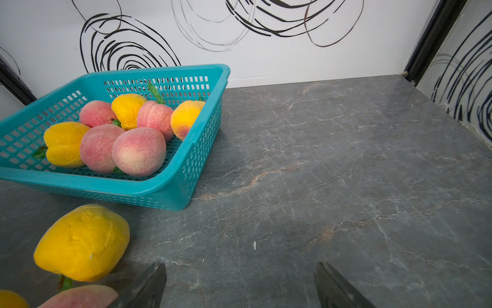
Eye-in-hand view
is it lined up with the basket at (149,190) within 3.4cm or not
Yes or no?
=> No
